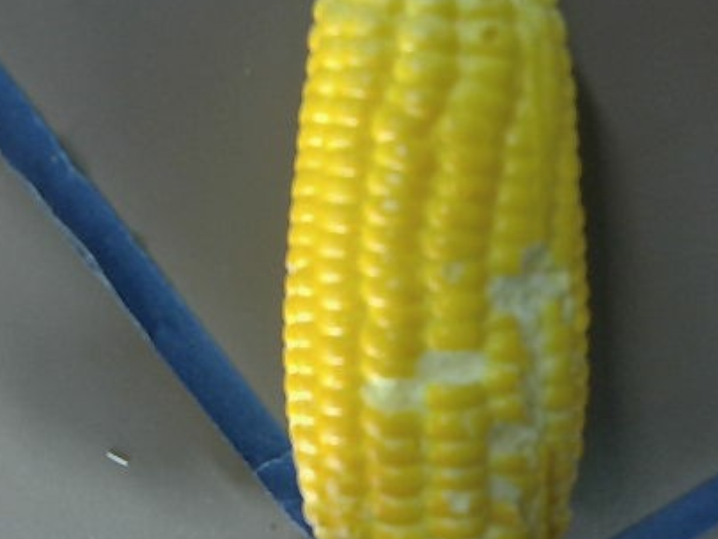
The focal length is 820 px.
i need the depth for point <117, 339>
15.9 centimeters

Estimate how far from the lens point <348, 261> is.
11.6 centimeters

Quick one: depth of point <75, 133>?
14.9 centimeters

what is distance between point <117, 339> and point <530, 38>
9.6 centimeters

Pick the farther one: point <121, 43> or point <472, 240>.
Point <121, 43>

